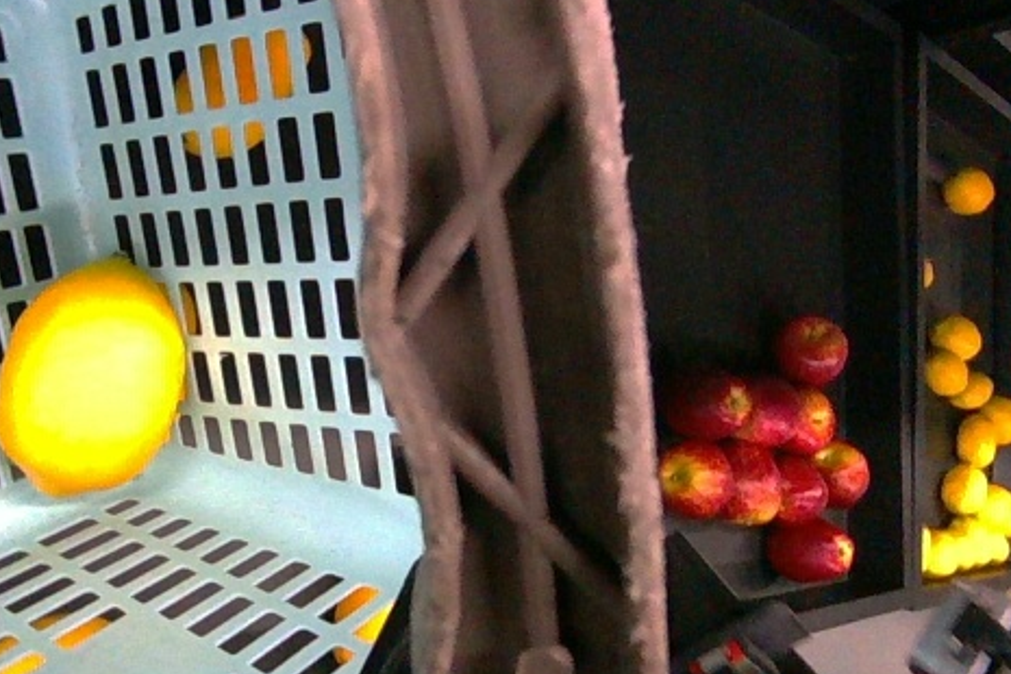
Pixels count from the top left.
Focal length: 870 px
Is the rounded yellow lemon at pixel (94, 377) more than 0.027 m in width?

yes

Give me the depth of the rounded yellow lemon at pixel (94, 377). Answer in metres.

From the lens, the rounded yellow lemon at pixel (94, 377) is about 0.283 m away.

